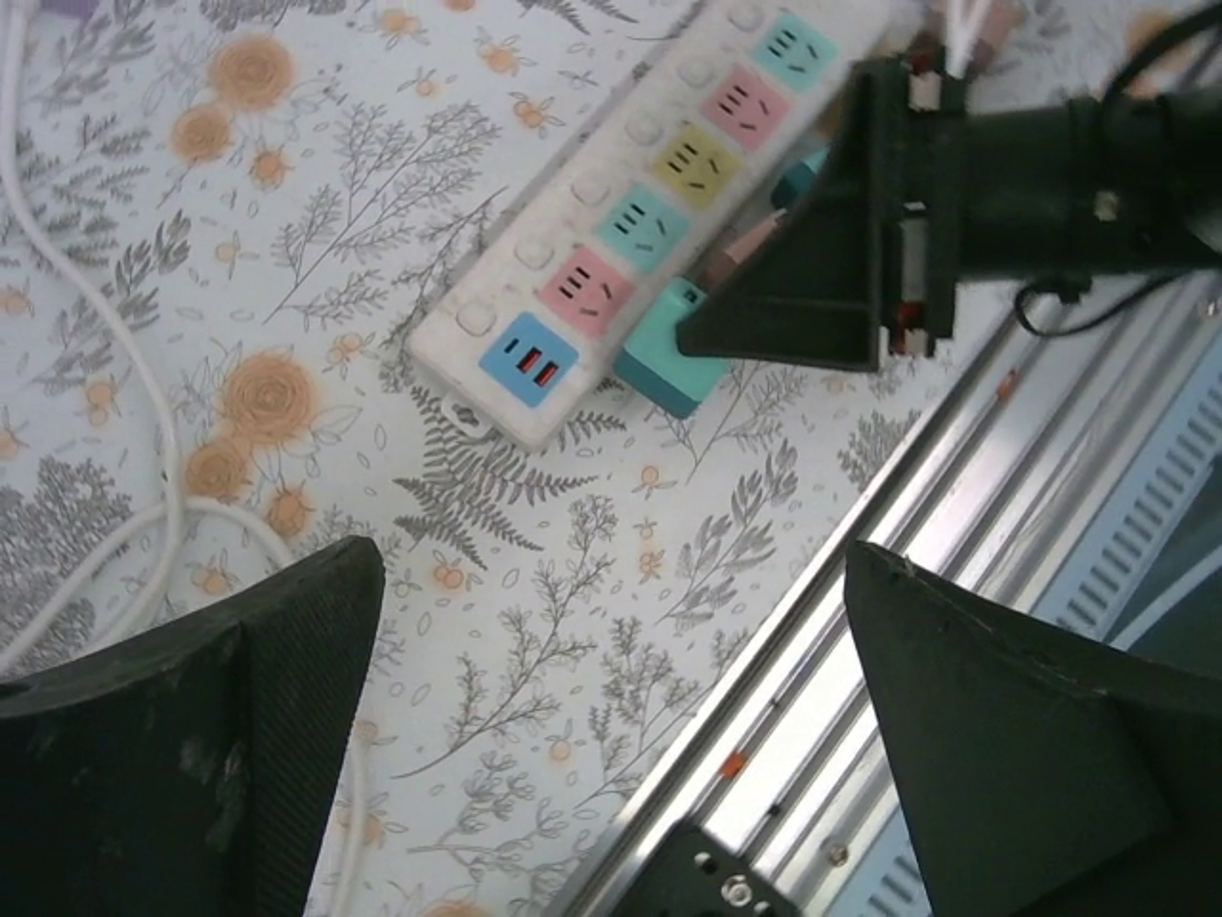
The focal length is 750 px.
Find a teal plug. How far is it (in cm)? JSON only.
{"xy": [676, 381], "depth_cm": 31.6}
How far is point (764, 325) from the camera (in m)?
0.284
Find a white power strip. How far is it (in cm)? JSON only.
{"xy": [531, 325], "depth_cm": 34.5}
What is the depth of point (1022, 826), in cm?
8.3
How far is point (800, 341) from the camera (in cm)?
28.0
